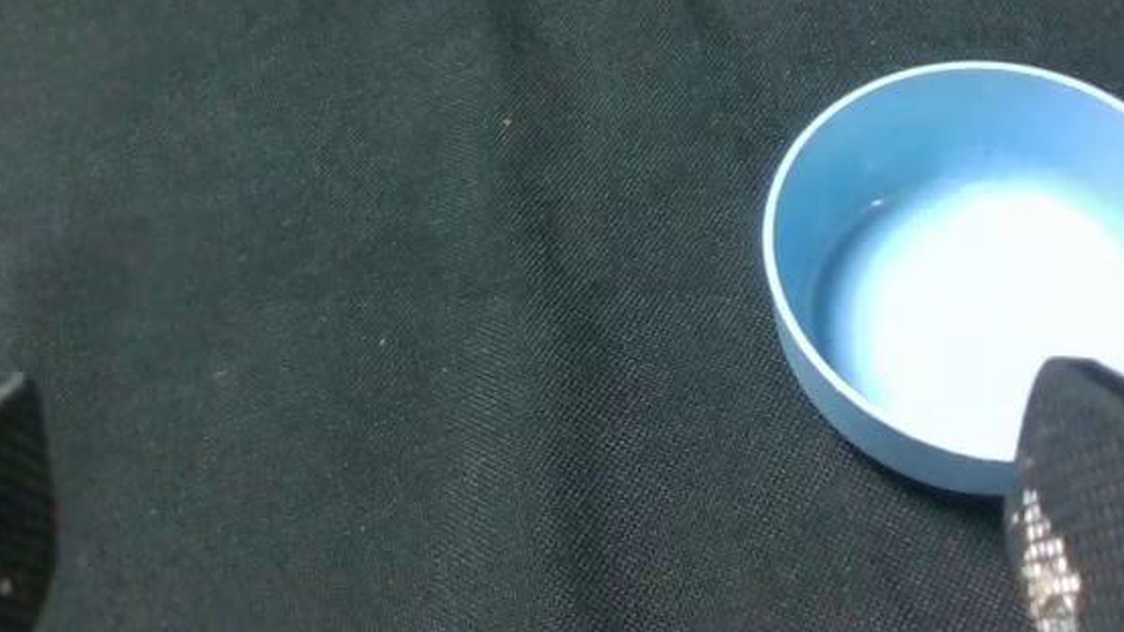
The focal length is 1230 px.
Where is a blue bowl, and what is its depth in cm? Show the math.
Position in the image: (935, 265)
Endpoints: (945, 66), (945, 490)
Size in the image = 490 − 66 = 424 px
Real size ≈ 11.6 cm
Distance = focal length × real size / size in the image = 1230 × 11.6 / 424 = 33.7 cm
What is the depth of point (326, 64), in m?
0.466
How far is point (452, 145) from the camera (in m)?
0.436
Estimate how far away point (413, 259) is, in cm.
41.4
